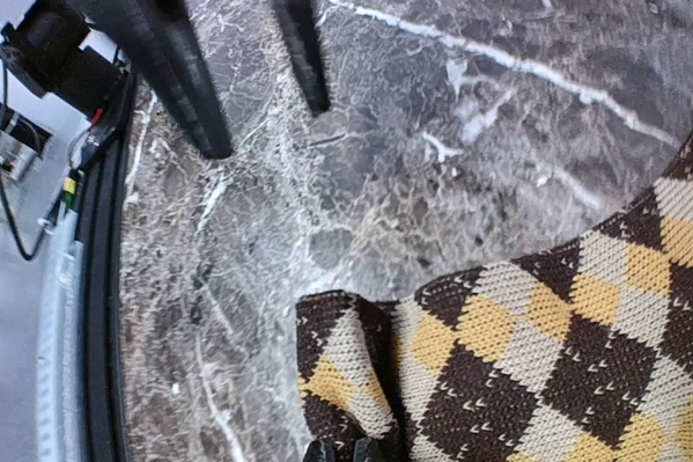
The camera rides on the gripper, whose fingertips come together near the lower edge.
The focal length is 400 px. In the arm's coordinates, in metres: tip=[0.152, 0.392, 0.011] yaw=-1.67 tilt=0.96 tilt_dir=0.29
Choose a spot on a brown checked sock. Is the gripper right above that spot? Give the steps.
Brown checked sock: pixel (539, 395)
Spot straight below the gripper: (343, 459)
Error right in the picture ~ 0.050 m
Error up in the picture ~ 0.013 m
Picture right, in the arm's axes = (cos(yaw), sin(yaw)) = (cos(-1.67), sin(-1.67)) = (-0.099, -0.995)
Picture up, in the arm's axes = (-sin(yaw), cos(yaw)) = (0.995, -0.099)
Move = error right * picture right + error up * picture up = 0.050 * (-0.099, -0.995) + 0.013 * (0.995, -0.099) = (0.008, -0.051) m
Goal = tip + move = (0.152, 0.392) + (0.008, -0.051) = (0.160, 0.341) m
Distance to move = sqrt(0.008**2 + (-0.051)**2) = 0.052 m
Lined up (within 0.02 m)? 0.052 >= 0.02, so no
